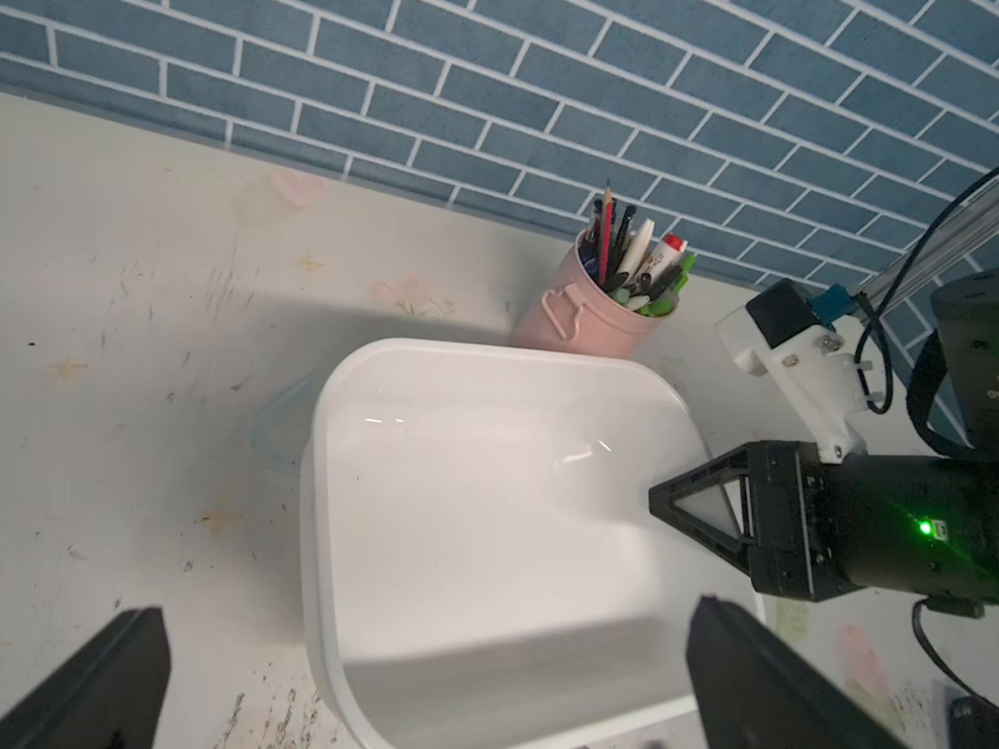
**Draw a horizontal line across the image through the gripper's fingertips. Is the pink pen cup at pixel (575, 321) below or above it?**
Above.

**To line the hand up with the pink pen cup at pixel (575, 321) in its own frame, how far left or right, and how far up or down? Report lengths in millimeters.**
116 millimeters right; 126 millimeters down.

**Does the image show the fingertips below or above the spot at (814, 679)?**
Above.

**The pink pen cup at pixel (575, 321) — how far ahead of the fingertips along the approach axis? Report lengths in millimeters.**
Approx. 319 millimeters.

